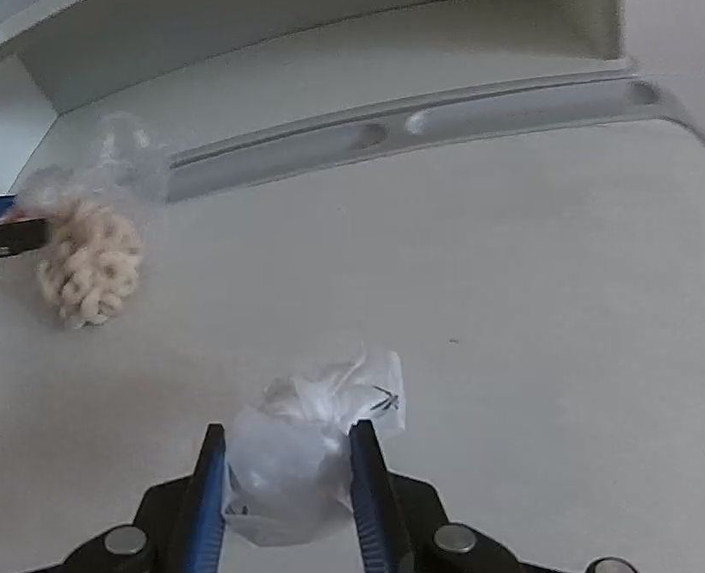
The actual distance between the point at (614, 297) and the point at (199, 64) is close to 39.8 cm.
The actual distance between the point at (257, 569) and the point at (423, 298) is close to 12.0 cm.
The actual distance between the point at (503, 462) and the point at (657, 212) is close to 13.7 cm.
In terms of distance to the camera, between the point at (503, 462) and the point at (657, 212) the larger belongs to the point at (657, 212).
